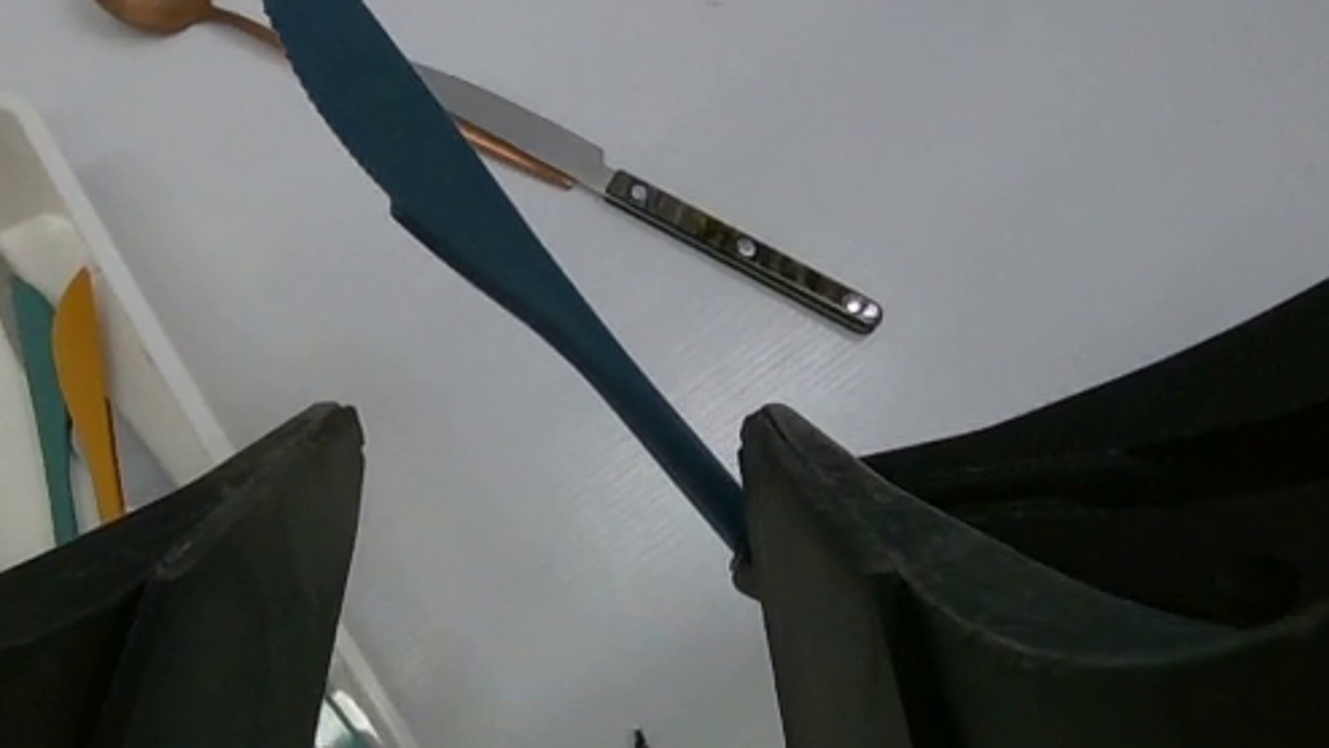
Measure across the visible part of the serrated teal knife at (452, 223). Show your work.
Physical size ~ 1.1 cm
Endpoints: (426, 244), (498, 188)
Size in pixels = sqrt((498 - 426)**2 + (244 - 188)**2) = 91 px
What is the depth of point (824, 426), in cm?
38.5
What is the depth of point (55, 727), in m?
0.065
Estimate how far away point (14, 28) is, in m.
0.410
